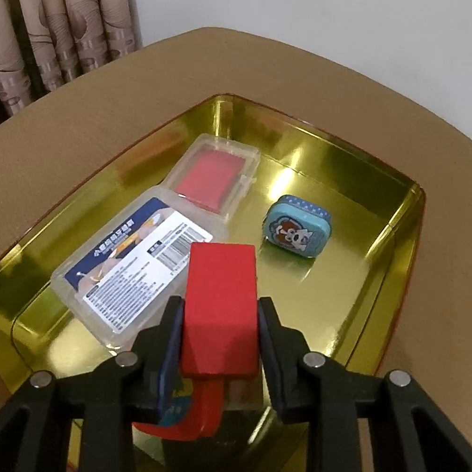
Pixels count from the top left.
Prompt: If the robot must leave behind whichever item appears nearer the top of the photo, which of the red insert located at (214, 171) or the red block located at (220, 328) does it take?
Response: the red block

Prompt: To bring the camera into contact with one of the red block located at (220, 328) or the red insert, which needs less travel?
Response: the red block

Prompt: Which half of the photo, left or right, would you crop off to keep the part of the gold tray located at (342, 298)?
Response: left

Prompt: If a radar at the camera scanned the scene, which of the red block located at (220, 328) or the red insert would give the longer echo delay?
Response: the red insert

Prompt: Counting pixel columns from the left edge, does the gold tray located at (342, 298) come after the middle column?
Response: yes

